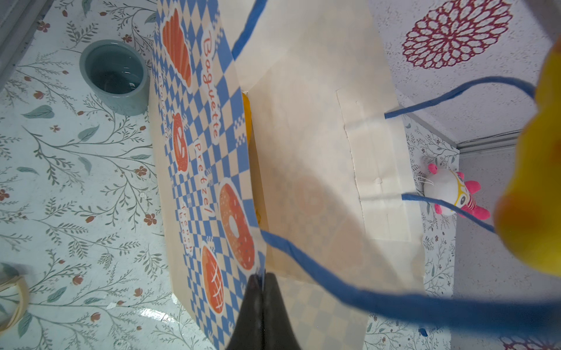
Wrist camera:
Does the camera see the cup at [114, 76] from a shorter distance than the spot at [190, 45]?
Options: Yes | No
No
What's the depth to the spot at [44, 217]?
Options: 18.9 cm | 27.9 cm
27.9 cm
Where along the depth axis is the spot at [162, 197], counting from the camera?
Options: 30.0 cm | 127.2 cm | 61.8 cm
30.0 cm
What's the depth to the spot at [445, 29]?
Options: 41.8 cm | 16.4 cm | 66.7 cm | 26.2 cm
41.8 cm
